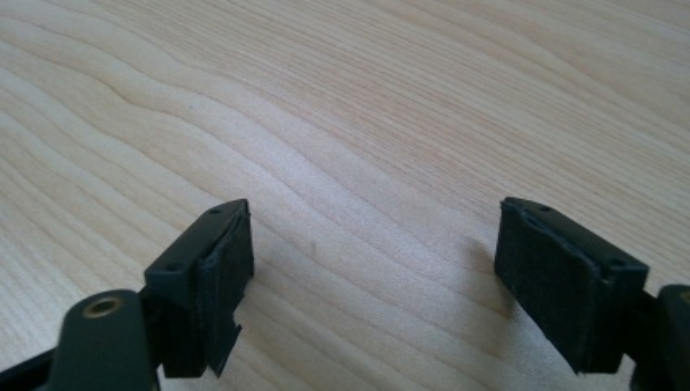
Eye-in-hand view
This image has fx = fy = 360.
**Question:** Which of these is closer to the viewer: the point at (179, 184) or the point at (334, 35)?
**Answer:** The nearer one is the point at (179, 184).

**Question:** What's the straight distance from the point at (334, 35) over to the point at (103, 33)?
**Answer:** The distance is about 10.4 centimetres.

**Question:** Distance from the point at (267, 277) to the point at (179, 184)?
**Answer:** That's roughly 4.6 centimetres.

